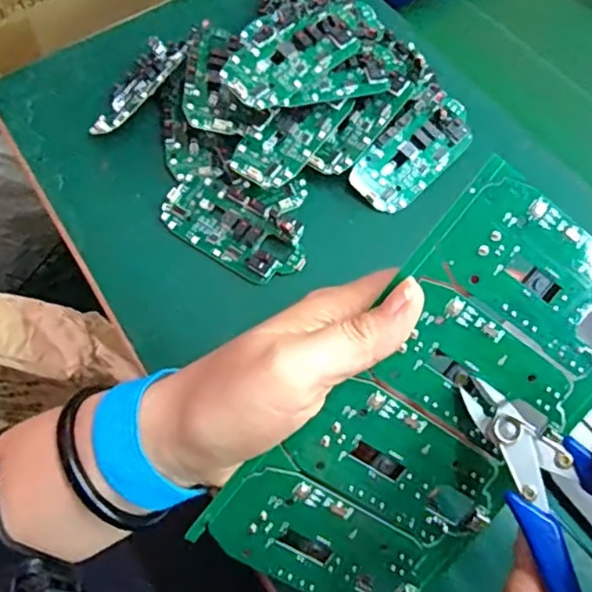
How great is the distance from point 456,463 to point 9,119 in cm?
38.4

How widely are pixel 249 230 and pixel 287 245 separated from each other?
0.084 feet

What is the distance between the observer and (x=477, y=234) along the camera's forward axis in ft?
0.73

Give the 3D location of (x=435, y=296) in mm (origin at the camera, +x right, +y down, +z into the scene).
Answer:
(53, 0, 232)

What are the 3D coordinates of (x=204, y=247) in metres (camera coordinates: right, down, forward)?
(-0.057, -0.031, 0.391)

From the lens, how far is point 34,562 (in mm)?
260

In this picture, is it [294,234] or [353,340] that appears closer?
[353,340]

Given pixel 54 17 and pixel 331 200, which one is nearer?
pixel 331 200

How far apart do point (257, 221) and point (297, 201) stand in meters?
0.03

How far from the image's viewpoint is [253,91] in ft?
1.21

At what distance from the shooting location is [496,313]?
237 mm

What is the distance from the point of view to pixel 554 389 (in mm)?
254

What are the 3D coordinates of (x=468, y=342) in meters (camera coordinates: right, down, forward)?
(0.068, 0.018, 0.240)

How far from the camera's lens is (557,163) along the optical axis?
393 mm

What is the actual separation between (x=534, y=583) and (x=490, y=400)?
0.07m

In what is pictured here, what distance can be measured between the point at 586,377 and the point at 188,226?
0.820ft

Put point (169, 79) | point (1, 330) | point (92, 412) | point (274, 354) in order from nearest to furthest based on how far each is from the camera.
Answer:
point (274, 354)
point (92, 412)
point (169, 79)
point (1, 330)

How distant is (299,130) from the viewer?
1.275 feet

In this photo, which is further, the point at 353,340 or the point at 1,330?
the point at 1,330

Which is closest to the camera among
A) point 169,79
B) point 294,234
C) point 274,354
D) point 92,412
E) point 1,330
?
point 274,354

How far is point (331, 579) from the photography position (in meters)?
0.28

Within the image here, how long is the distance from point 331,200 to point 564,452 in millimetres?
219

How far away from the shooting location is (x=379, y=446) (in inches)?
10.03
